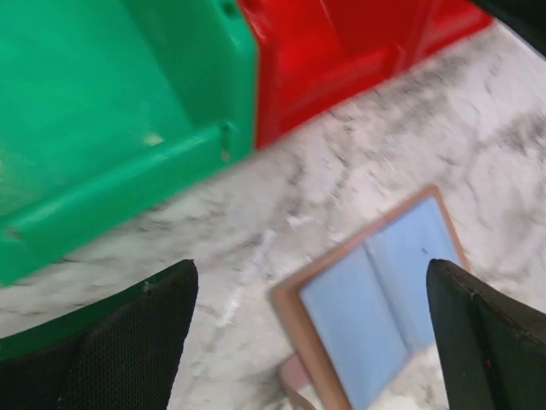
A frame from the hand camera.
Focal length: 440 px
Find the distance between the point at [375, 369] and the camera. Reply in plain English. -> Looking through the camera, the point at [375, 369] is about 28.1 cm away.
Which one is farther, camera-wise: the point at [190, 202] or the card holder near [370, 304]? Reply in plain English. -> Seen from the camera, of the point at [190, 202] and the card holder near [370, 304] the further one is the card holder near [370, 304].
Can you estimate how far the point at [523, 143] is from the card holder near [370, 304]? Reply in plain English. -> Straight-line distance, the card holder near [370, 304] to the point at [523, 143]: 23.8 cm.
How much is the distance from the point at [520, 327] to the point at [429, 212]? Reply in plain English. -> The segment joining the point at [520, 327] and the point at [429, 212] has a length of 24.7 cm.
Depth to the point at [450, 252], please. Reply in plain English. -> Measured from the camera, the point at [450, 252] is 31.9 cm away.
I want to know how far the point at [28, 242] is from the camera. Reply in plain English. -> The camera is separated from the point at [28, 242] by 17.1 cm.
Depth to the point at [520, 327], please. Reply in plain English. -> The camera sees the point at [520, 327] at a depth of 7.9 cm.
